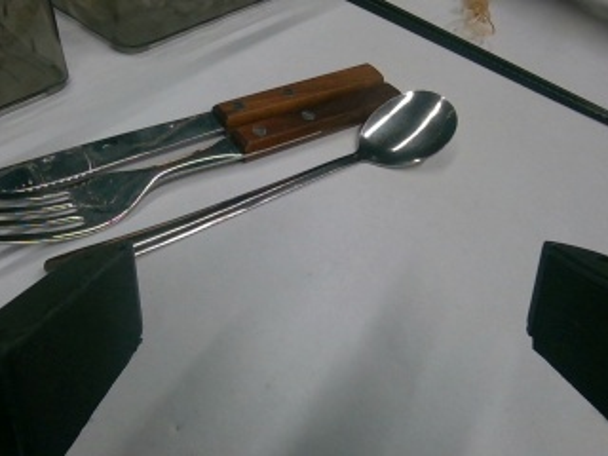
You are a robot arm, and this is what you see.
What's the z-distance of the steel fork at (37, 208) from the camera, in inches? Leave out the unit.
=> 5.5
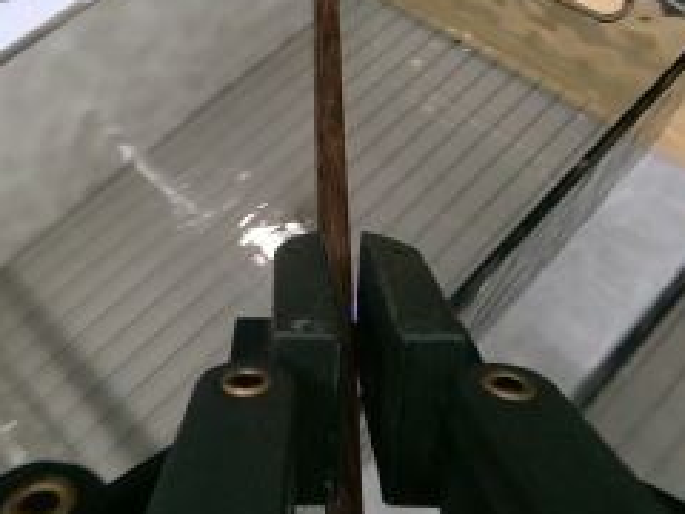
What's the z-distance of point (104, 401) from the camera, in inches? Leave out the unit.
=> 8.0
